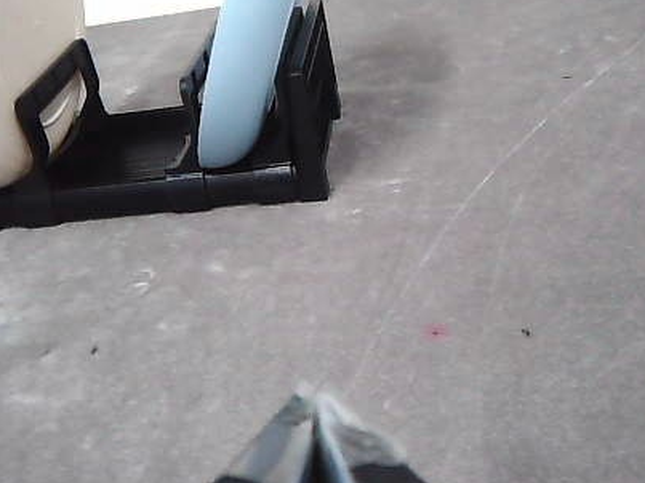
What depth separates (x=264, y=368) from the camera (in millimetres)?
305

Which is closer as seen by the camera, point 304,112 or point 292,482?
point 292,482

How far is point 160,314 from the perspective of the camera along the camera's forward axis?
34.9 centimetres

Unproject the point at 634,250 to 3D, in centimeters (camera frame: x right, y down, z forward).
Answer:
(14.0, 0.4, 32.6)

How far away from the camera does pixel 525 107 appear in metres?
0.455

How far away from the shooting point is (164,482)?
266 mm

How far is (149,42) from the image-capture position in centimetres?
69.3

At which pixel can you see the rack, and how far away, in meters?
(111, 170), 0.465 meters

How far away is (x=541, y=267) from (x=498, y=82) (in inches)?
8.06

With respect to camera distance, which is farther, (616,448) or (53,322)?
(53,322)

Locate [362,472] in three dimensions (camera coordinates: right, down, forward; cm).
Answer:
(0.5, 3.1, 9.7)

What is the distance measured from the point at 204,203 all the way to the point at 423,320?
16.7 cm

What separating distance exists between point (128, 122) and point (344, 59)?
0.581ft

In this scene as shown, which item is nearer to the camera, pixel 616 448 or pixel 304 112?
pixel 616 448

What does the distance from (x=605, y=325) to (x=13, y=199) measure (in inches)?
13.29

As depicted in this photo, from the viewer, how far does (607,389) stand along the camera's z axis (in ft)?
0.869

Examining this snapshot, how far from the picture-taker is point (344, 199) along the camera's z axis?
40.6 cm

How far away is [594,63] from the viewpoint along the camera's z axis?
48.9cm
